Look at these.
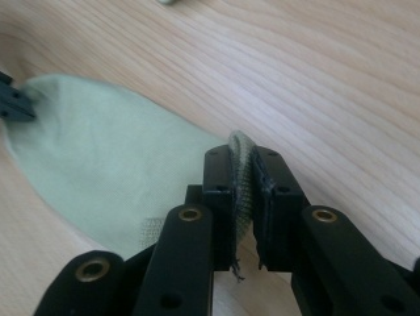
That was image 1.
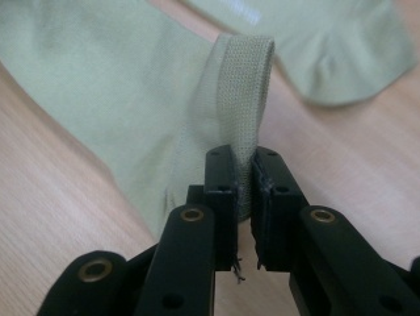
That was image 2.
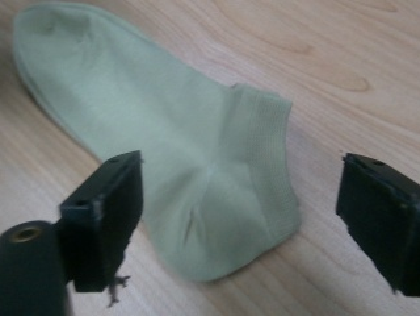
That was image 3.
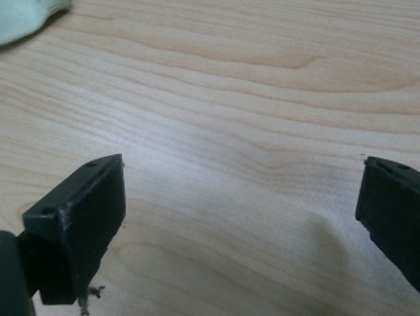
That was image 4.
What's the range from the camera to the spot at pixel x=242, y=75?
15.6 centimetres
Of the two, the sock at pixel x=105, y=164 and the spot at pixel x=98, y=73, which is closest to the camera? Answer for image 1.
the sock at pixel x=105, y=164
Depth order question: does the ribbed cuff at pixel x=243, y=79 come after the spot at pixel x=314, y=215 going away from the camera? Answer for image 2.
yes
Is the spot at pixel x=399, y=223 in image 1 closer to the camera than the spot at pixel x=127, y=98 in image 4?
yes
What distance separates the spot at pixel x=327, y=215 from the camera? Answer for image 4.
11.6 centimetres
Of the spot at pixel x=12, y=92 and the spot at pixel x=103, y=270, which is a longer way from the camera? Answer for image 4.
the spot at pixel x=12, y=92
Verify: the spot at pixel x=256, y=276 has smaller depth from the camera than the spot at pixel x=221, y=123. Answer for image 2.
no
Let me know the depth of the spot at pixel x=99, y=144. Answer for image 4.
14.2 centimetres
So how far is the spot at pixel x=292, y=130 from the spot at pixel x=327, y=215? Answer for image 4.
4.3 centimetres
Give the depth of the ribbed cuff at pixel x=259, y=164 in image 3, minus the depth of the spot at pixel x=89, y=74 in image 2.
-2.4 centimetres
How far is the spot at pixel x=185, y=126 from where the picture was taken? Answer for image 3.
15.7 centimetres
